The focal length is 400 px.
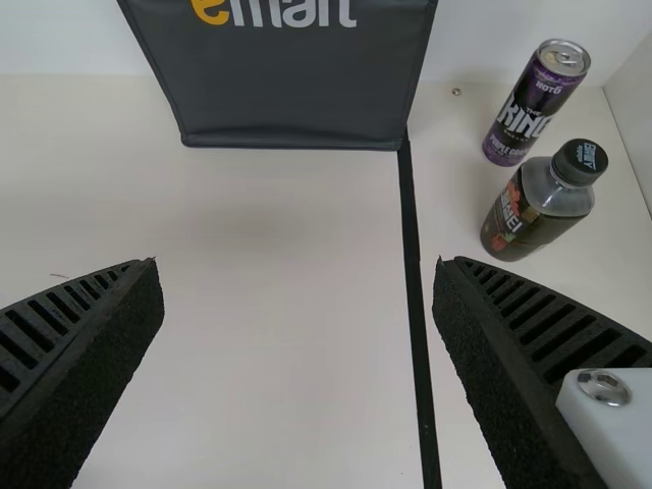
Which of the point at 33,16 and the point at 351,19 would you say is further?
the point at 33,16

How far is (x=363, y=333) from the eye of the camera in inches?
17.07

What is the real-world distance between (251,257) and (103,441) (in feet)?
0.766

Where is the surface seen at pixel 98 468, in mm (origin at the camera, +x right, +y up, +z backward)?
(-215, -211, -373)

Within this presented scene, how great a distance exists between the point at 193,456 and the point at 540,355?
392 mm

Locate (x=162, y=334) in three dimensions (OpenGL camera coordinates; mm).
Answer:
(-176, -97, -427)

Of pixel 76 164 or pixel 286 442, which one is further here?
pixel 76 164

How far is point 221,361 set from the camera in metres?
0.418

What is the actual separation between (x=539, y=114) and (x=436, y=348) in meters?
0.284

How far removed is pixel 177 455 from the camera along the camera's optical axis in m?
0.379

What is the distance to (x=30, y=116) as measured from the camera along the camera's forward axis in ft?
1.812

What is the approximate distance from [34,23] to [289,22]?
38.6 cm

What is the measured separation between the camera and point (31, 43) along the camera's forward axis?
1.781 ft

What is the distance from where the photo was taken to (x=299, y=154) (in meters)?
0.532

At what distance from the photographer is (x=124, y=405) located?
1.301 ft

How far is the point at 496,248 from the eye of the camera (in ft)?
1.499

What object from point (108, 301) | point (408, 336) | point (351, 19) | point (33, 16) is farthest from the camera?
point (33, 16)

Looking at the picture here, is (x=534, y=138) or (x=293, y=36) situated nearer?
(x=293, y=36)

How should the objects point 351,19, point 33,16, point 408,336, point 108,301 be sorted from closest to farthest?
point 108,301, point 351,19, point 408,336, point 33,16

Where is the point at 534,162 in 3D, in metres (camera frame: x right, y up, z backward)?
(0.198, 0.078, -0.380)

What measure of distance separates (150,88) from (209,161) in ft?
0.542

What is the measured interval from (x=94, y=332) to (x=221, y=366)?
357 mm

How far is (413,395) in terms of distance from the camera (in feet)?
1.337
